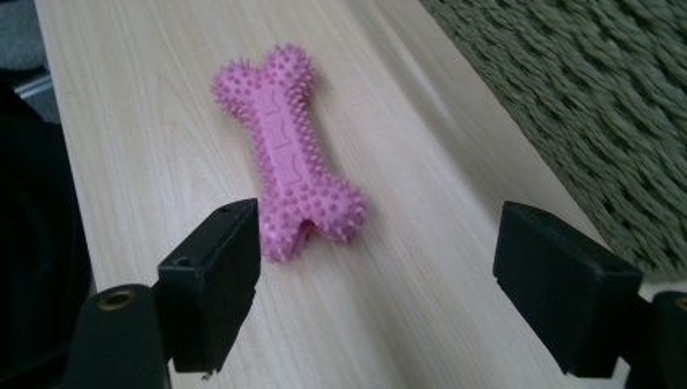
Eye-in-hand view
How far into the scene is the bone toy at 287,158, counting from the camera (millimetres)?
169 millimetres
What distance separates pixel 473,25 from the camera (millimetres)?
193 millimetres
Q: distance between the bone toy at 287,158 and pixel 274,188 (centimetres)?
1.6 centimetres
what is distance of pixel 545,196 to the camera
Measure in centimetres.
17.9 centimetres
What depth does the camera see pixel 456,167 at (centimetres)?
18.9 centimetres
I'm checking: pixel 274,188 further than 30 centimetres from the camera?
no
